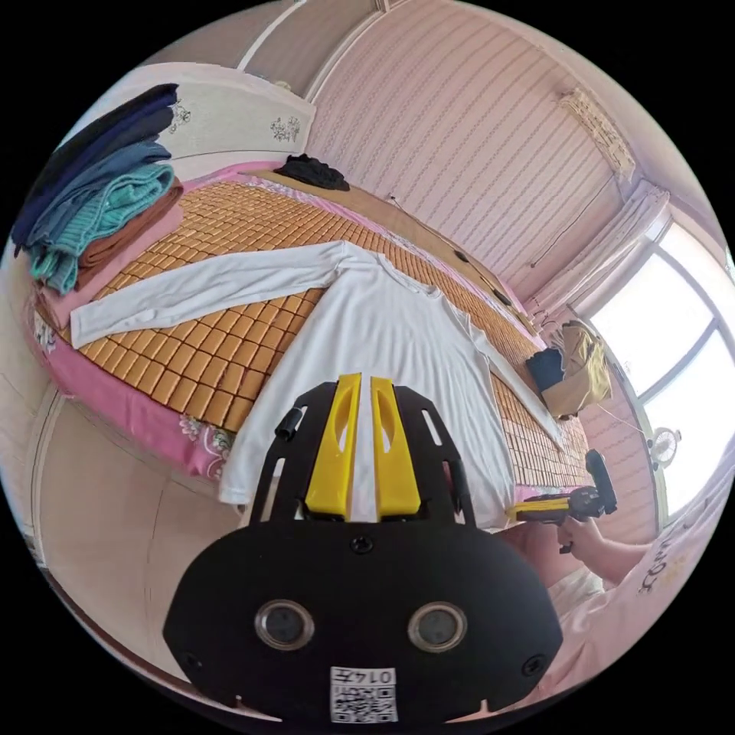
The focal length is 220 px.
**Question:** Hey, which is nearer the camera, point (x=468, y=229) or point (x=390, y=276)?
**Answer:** point (x=390, y=276)

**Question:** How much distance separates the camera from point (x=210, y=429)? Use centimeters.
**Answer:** 20.5

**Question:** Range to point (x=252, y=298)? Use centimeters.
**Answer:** 32.3

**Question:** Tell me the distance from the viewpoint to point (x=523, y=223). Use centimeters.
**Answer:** 150.9

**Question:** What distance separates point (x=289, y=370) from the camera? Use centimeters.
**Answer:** 27.4

